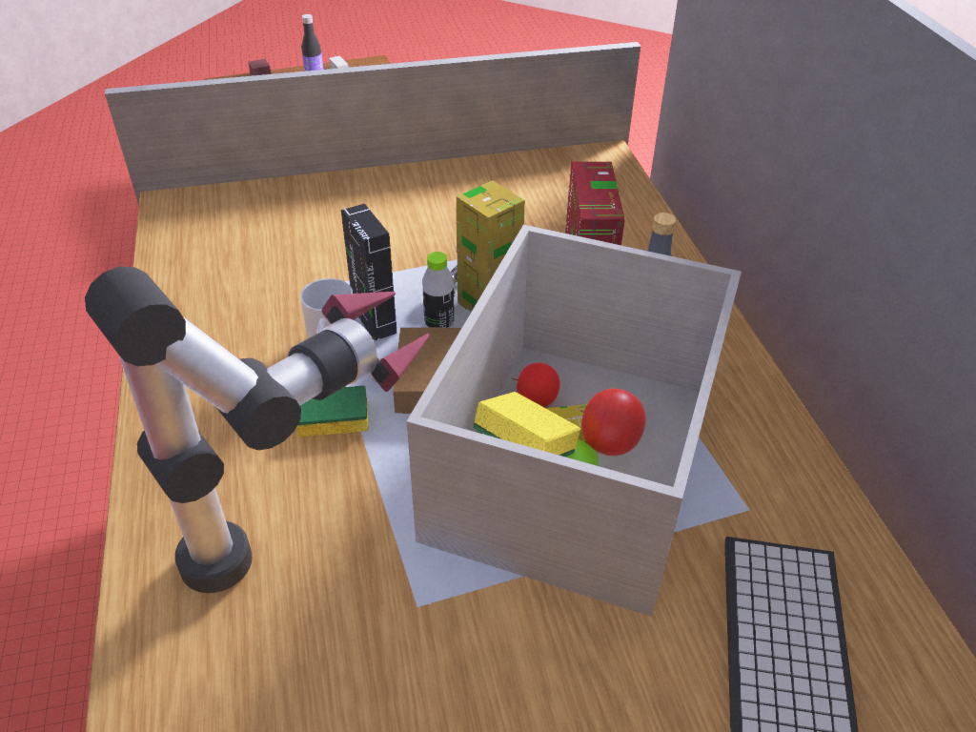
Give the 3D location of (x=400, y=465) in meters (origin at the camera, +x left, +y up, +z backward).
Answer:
(0.118, -0.135, -1.198)

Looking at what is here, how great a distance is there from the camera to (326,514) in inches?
44.79

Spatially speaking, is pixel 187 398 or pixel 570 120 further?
pixel 570 120

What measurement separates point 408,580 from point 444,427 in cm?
23.0

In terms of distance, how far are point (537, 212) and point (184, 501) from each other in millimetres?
930

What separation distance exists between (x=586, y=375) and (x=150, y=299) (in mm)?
707

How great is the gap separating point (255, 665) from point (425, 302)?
59.1cm

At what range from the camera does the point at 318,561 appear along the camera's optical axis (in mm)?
1085

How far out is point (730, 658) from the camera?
98.4cm

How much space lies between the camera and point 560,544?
1004 millimetres

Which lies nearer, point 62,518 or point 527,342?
point 527,342

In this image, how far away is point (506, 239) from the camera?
132.8cm

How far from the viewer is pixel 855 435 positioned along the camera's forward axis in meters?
1.317

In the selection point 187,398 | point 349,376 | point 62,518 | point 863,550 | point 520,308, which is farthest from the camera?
point 62,518

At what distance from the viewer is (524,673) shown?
98.1 centimetres

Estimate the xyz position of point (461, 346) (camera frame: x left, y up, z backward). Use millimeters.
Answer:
(31, 23, -1047)

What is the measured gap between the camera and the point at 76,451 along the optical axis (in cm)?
236.0
